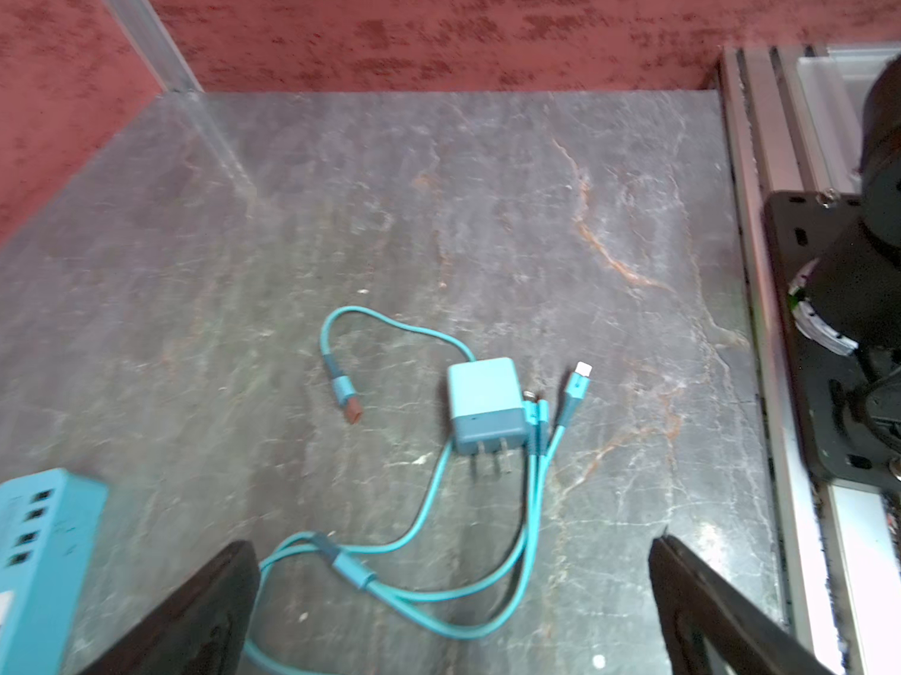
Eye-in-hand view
[request] Seen from the camera, which direction should I sweep my arm to get from the power strip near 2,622 over to the teal charger block near 485,397: right or left?
[reply] right
[request] For a person standing opposite the camera and facing it, which side of the teal charger block near 485,397 is the power strip on from their point of view, right or left?
[reply] right
